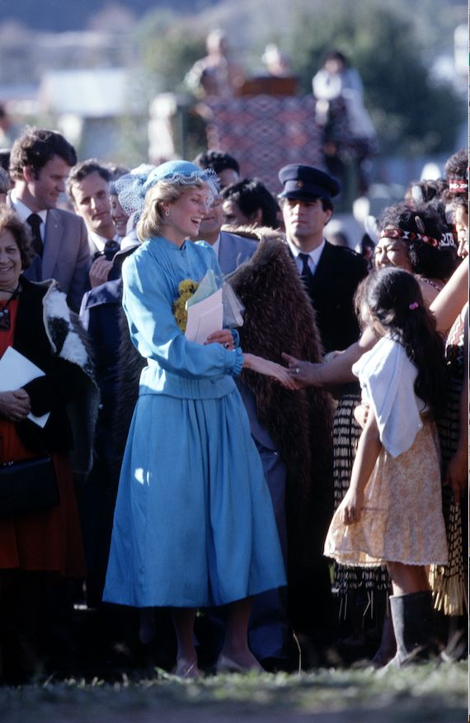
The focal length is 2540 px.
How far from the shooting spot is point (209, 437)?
1020 centimetres

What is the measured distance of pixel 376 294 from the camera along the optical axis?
32.2ft

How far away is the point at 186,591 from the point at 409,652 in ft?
3.17

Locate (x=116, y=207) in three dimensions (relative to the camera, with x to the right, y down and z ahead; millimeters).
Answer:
(-640, -834, 13728)

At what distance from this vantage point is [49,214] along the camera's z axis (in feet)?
43.9

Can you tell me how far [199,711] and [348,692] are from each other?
44 centimetres

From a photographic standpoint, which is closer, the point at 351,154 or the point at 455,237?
the point at 455,237

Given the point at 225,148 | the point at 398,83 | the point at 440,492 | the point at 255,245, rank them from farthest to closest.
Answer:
the point at 398,83 → the point at 225,148 → the point at 255,245 → the point at 440,492

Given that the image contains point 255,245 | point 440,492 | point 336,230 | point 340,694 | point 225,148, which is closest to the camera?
point 340,694

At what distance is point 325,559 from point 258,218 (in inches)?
95.6

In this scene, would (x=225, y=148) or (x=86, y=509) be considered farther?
(x=225, y=148)

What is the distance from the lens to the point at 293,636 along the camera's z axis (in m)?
11.6

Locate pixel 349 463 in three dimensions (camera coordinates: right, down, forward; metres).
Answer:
(0.48, 0.43, 10.73)

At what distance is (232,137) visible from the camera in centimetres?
3003

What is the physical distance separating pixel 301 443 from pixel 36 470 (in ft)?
4.43

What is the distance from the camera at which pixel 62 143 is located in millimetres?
13534

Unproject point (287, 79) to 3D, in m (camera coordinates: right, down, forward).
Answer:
(0.67, -3.61, 32.45)

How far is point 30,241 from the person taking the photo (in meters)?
11.2

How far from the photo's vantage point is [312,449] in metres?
11.6

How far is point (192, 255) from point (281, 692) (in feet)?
10.2

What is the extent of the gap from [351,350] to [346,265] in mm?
2036

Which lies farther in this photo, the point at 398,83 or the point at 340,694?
the point at 398,83

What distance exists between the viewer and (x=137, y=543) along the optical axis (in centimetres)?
1003
